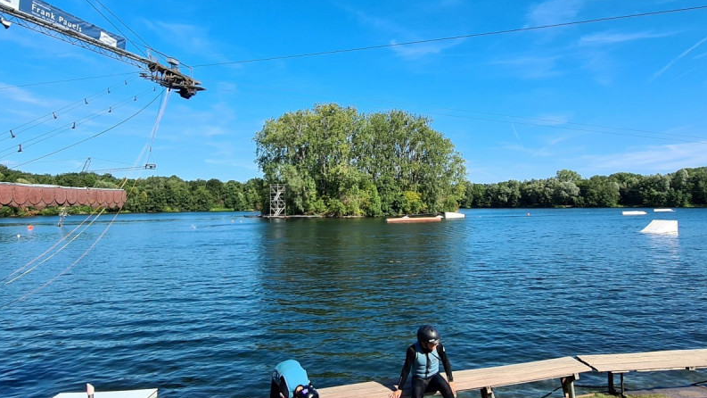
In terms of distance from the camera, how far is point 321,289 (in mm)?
24859

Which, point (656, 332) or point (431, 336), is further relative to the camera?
point (656, 332)

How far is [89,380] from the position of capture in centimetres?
1313

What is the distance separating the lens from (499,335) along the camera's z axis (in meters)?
15.9

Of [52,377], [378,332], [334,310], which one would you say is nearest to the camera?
[52,377]

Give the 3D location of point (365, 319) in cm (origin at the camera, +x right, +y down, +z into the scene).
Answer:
(50, 458, 1842)

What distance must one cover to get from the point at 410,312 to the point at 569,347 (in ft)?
21.4

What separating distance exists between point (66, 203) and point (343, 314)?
11.0m

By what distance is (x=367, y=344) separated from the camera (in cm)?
1527

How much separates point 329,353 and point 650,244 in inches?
1589

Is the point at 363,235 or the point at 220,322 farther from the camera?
the point at 363,235

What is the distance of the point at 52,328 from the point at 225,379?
10.1 metres

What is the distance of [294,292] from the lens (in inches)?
959

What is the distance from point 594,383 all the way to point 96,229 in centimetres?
8362

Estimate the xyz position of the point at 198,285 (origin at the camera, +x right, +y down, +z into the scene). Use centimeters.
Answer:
(-853, 477, 2714)

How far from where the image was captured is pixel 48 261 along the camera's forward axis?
40.0 meters

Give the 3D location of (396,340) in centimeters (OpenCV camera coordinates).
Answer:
(140, 453, 1558)

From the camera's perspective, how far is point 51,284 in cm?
2906

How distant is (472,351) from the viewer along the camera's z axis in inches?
563

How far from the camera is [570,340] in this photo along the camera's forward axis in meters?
15.0

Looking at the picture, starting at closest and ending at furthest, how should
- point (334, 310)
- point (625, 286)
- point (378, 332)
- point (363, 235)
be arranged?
point (378, 332) → point (334, 310) → point (625, 286) → point (363, 235)

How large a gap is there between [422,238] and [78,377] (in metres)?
41.6

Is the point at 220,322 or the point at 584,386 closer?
the point at 584,386
